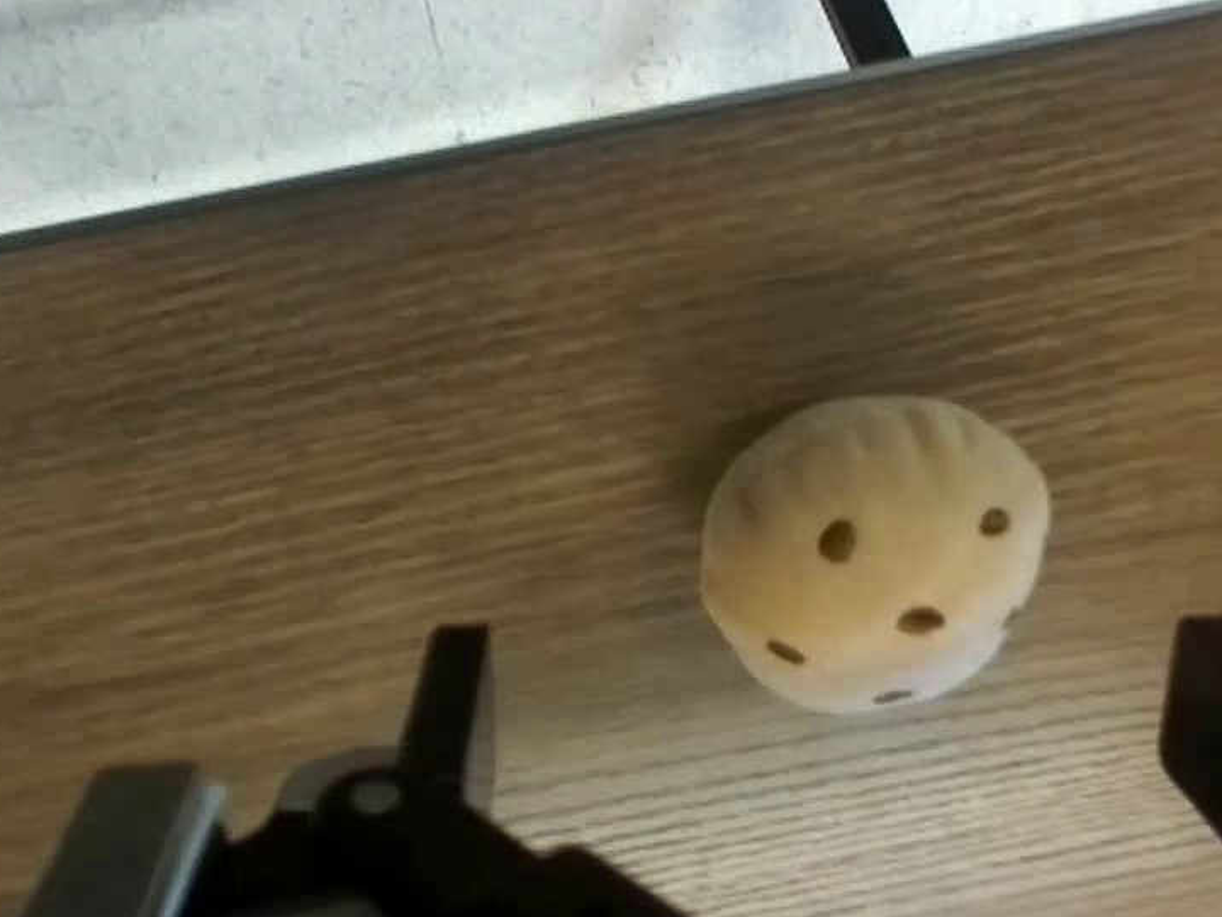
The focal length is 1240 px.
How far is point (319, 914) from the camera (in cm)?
11.0
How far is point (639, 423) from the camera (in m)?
0.20
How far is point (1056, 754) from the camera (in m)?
0.23
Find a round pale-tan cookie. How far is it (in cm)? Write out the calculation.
Position in the image: (874, 552)
Opposite edges: (700, 554), (1044, 554)
Span in pixels = 1044 - 700 = 344 px
Actual span ≈ 4.9 cm
Depth = focal length * actual span / span in pixels = 1240 * 4.9 / 344 = 17.7 cm
